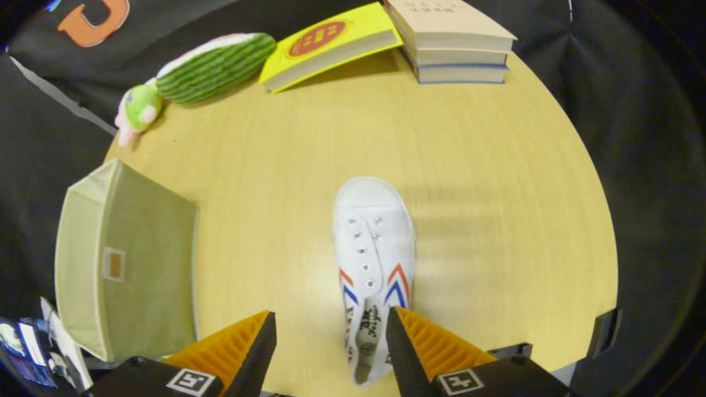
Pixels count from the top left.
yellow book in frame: Yes.
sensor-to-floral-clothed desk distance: Floral-clothed desk not found.
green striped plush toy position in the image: <205, 69>
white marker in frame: No.
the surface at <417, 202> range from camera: 30.2 centimeters.
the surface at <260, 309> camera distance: 27.4 centimeters.
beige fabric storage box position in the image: <126, 266>
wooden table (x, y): <499, 186>
